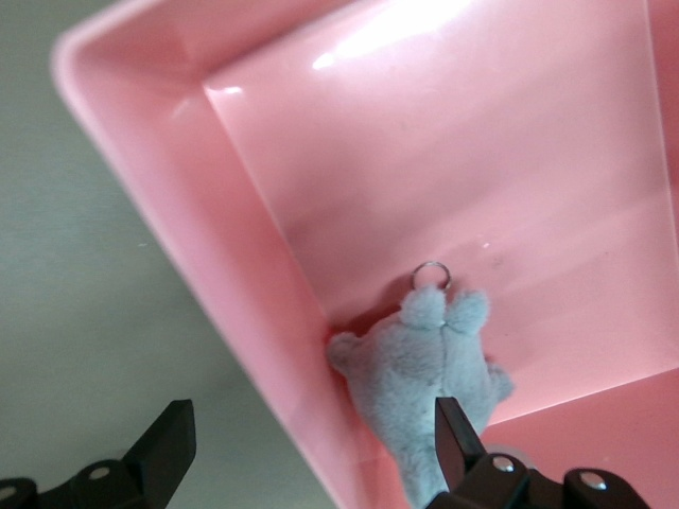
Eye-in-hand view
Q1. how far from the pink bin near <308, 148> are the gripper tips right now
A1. The fingertips are 13.6 centimeters from the pink bin near <308, 148>.

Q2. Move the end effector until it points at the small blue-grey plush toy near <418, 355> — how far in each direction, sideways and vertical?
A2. That's 5.2 centimeters right and 0.0 centimeters up.

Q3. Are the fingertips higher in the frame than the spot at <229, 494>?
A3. Yes.

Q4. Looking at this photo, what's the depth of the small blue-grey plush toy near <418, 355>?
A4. Looks like 21.8 centimeters.

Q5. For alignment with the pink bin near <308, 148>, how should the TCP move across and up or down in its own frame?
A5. In the tool frame, pointing the fingers straight at the pink bin near <308, 148> calls for a shift of 0.7 centimeters left and 11.1 centimeters up.

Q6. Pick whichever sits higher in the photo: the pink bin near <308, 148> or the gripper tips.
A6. In the photo, the pink bin near <308, 148> appears higher than the gripper tips.

